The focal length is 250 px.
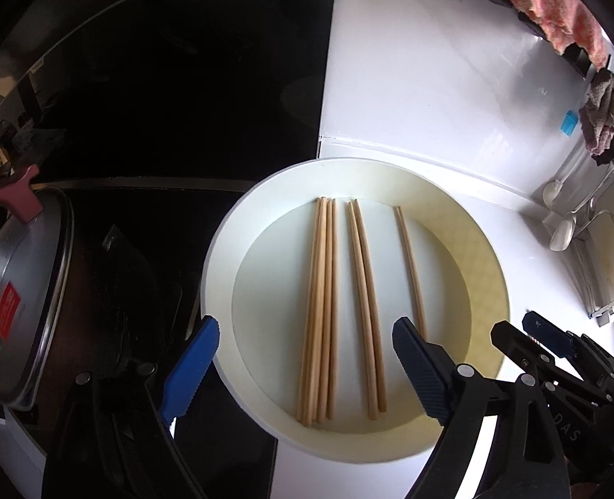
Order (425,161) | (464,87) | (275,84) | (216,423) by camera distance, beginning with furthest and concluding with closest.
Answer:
1. (425,161)
2. (464,87)
3. (275,84)
4. (216,423)

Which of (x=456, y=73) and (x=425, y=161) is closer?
(x=456, y=73)

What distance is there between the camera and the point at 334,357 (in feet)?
0.647

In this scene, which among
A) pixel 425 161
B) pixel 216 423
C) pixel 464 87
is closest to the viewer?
pixel 216 423

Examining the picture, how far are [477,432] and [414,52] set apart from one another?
34.2 cm

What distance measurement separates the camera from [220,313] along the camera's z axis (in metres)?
0.188

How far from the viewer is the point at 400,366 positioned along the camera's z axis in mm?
199

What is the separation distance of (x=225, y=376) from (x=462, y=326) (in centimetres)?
23.6

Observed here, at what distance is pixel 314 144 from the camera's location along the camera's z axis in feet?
0.862

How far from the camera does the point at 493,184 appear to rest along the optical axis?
337 mm

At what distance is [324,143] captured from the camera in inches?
13.37

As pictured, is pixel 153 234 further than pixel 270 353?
Yes

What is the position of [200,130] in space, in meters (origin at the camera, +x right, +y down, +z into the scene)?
(-0.127, -0.143, 0.254)

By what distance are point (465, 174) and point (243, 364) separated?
0.418 m

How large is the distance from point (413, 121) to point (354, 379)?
329mm

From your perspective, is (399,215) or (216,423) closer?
(216,423)

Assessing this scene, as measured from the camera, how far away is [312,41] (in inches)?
6.31

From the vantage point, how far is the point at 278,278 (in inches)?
9.34

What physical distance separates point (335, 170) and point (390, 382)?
0.729ft

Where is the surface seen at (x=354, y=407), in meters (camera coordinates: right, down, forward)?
(0.041, 0.135, 0.178)

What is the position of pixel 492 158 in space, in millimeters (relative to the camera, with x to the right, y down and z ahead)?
(309, -152, 305)

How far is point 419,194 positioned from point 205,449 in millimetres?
357

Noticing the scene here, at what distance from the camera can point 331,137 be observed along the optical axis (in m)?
0.340
